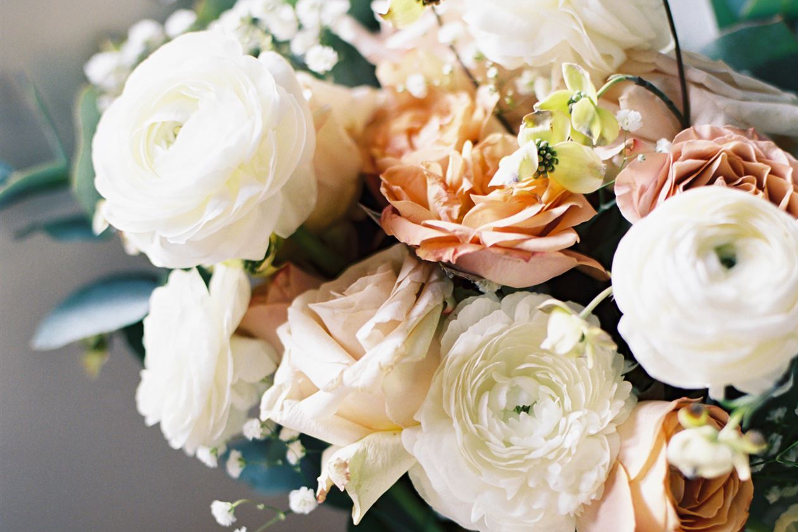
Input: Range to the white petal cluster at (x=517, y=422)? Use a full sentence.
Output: Seen from the camera, the white petal cluster at (x=517, y=422) lies at a depth of 46.5 centimetres.
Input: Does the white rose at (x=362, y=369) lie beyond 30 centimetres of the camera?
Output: Yes.
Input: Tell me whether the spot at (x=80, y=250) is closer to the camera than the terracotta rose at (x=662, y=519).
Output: No.
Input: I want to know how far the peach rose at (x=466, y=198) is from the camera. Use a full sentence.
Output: The camera is separated from the peach rose at (x=466, y=198) by 47.4 centimetres.
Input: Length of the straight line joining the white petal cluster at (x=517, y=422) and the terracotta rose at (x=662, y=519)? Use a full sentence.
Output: The 3D distance between the white petal cluster at (x=517, y=422) and the terracotta rose at (x=662, y=519) comes to 4.8 centimetres.
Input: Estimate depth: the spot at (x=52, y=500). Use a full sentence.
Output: Relative to the camera, the spot at (x=52, y=500) sits at a depth of 62.9 centimetres.
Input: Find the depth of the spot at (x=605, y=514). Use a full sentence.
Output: Seen from the camera, the spot at (x=605, y=514) lies at a depth of 46.4 centimetres.
